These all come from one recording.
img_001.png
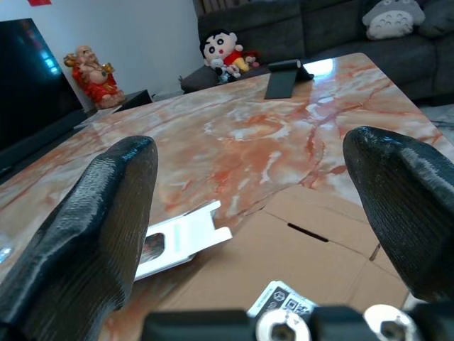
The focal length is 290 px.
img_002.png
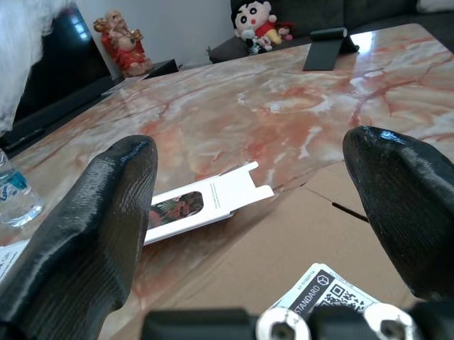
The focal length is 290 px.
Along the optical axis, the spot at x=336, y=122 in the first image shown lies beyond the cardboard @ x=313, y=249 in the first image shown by 20 cm.
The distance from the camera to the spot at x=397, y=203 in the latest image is 7 cm.
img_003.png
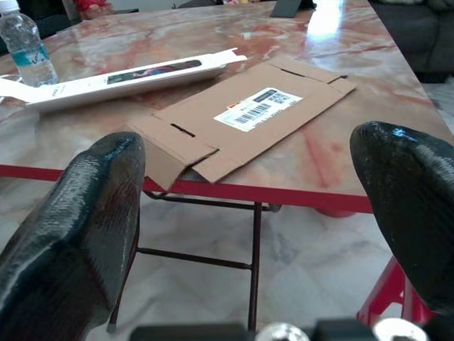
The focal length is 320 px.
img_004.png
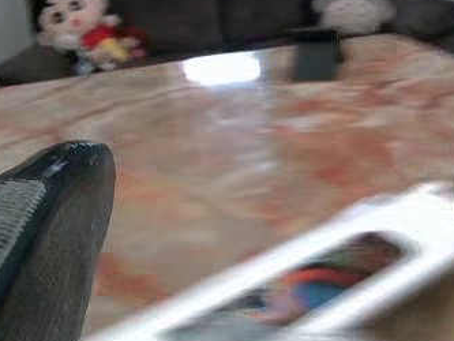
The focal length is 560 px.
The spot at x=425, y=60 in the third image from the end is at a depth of 44 cm.
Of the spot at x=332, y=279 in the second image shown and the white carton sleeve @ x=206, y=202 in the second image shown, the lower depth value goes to the spot at x=332, y=279 in the second image shown.
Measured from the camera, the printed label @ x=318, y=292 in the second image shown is 17 cm away.
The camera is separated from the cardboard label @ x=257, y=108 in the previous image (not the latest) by 34 cm.
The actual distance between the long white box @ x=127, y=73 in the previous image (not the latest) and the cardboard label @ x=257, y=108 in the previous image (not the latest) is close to 20 cm.
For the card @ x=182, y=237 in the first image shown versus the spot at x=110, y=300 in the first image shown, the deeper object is the card @ x=182, y=237 in the first image shown.
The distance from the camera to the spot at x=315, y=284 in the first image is 20 cm.
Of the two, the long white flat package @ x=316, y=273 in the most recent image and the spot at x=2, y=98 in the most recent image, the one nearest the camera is the long white flat package @ x=316, y=273 in the most recent image.
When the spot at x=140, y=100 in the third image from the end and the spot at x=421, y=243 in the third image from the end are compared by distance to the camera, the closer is the spot at x=421, y=243 in the third image from the end.
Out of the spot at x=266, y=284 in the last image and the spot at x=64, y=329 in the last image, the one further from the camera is the spot at x=266, y=284 in the last image.
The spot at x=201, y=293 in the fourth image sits 27 cm from the camera.
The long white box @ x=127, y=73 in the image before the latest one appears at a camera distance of 42 cm.
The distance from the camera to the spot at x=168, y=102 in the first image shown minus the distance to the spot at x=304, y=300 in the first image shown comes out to 66 cm.
